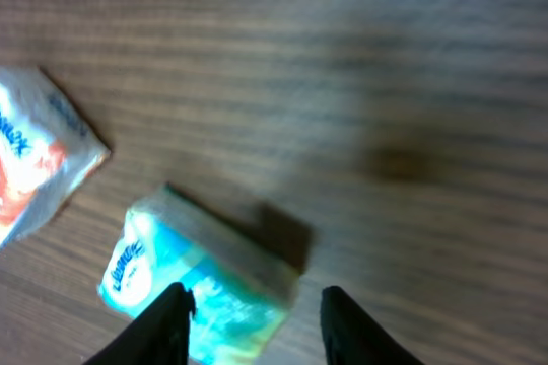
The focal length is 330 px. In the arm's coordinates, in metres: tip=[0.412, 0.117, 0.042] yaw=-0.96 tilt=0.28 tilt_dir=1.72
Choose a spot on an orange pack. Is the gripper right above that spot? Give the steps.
Orange pack: pixel (26, 150)
Going straight down, the gripper lands at: (293, 230)
Gap right in the image ~ -0.099 m
Gap up in the image ~ 0.035 m
Image right, in the arm's axes = (cos(yaw), sin(yaw)) = (cos(-0.96), sin(-0.96)) = (0.574, -0.819)
Image up, in the arm's axes = (-sin(yaw), cos(yaw)) = (0.819, 0.574)
Move = gap right * image right + gap up * image up = -0.099 * (0.574, -0.819) + 0.035 * (0.819, 0.574) = (-0.028, 0.101) m
Goal = tip + move = (0.412, 0.117) + (-0.028, 0.101) = (0.384, 0.218) m
Length of the move = sqrt((-0.028)**2 + 0.101**2) = 0.105 m
Lined up (within 0.02 m)? 0.105 >= 0.02, so no
